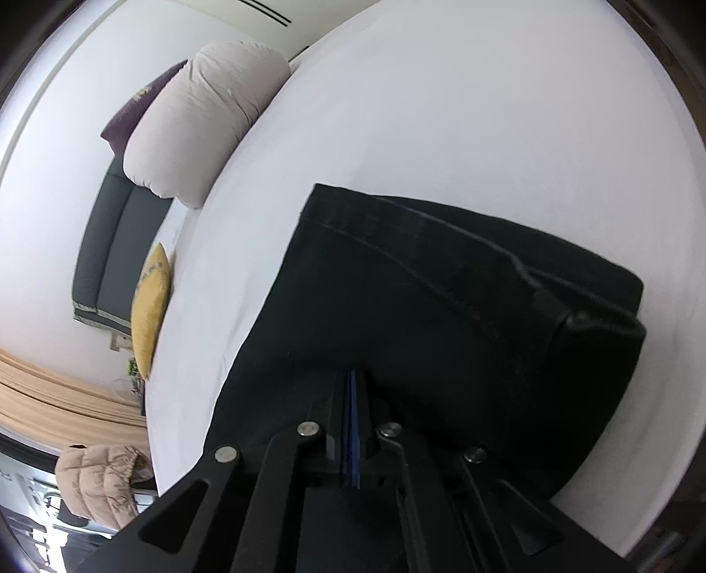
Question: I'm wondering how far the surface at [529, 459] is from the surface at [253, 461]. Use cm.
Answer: approx. 9.5cm

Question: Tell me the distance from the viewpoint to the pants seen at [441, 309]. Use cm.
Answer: approx. 11.1cm

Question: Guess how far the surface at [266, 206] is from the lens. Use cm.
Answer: approx. 28.9cm

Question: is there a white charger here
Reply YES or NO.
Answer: NO

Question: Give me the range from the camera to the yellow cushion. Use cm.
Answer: approx. 71.3cm

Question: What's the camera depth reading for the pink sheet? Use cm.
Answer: I can't tell, because I don't see any pink sheet.

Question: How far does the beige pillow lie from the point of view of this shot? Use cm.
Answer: approx. 52.9cm

